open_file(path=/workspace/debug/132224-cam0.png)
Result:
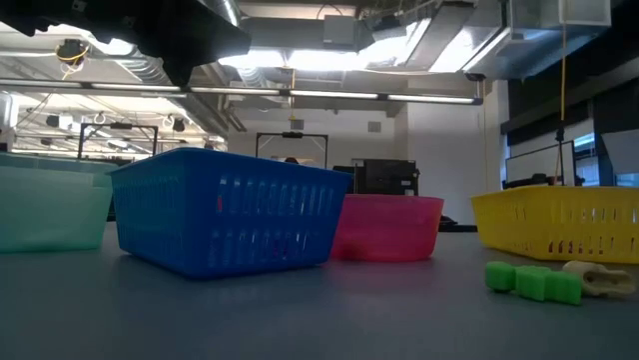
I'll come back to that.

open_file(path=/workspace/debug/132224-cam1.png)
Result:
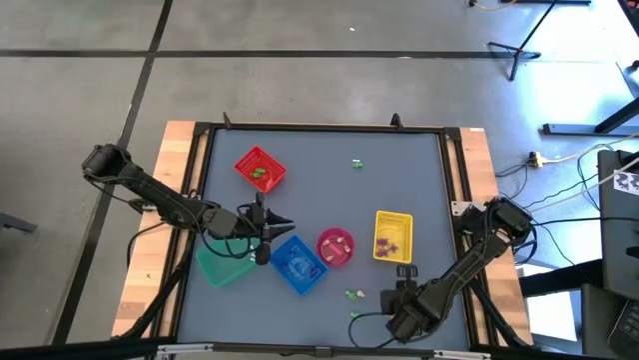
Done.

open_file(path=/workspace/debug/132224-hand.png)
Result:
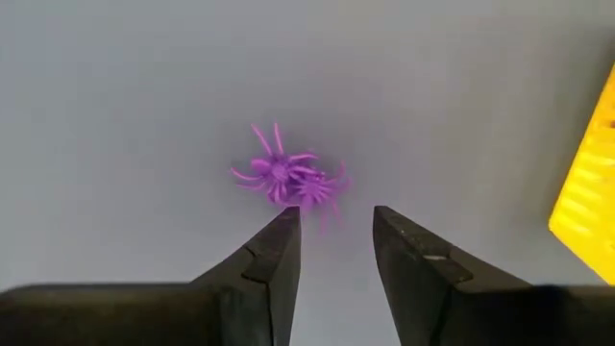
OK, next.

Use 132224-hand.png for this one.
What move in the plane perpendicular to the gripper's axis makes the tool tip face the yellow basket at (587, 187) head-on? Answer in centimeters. Shift 10.4 cm right and 0.6 cm up.
